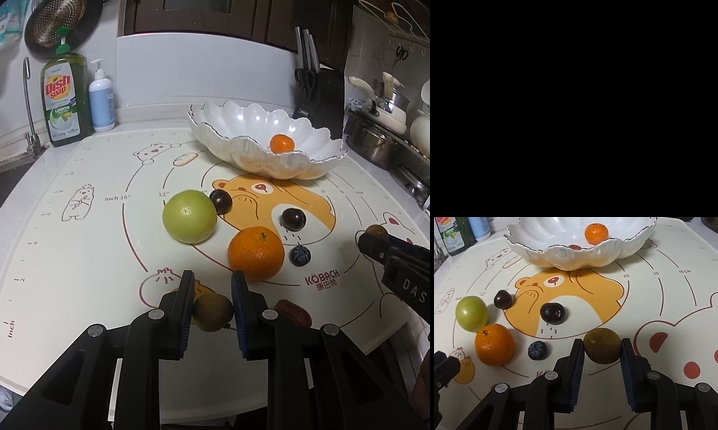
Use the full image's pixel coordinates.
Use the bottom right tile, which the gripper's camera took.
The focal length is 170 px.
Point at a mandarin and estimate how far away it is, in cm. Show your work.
Position in the image: (596, 233)
Endpoints: (585, 238), (607, 227)
Size in pixels = sqrt((607 - 585)**2 + (238 - 227)**2) = 25 px
Physical size ~ 4.4 cm
Depth = focal length * physical size / size in pixels = 170 * 4.4 / 25 = 29.9 cm
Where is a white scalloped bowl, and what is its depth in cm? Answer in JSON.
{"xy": [572, 259], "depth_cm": 21.0}
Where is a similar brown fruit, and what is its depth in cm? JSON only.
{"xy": [602, 345], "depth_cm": 10.2}
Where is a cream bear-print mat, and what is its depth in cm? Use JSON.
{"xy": [695, 302], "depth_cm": 21.2}
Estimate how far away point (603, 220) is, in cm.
37.5
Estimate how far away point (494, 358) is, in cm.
13.5
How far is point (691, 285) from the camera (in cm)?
23.7
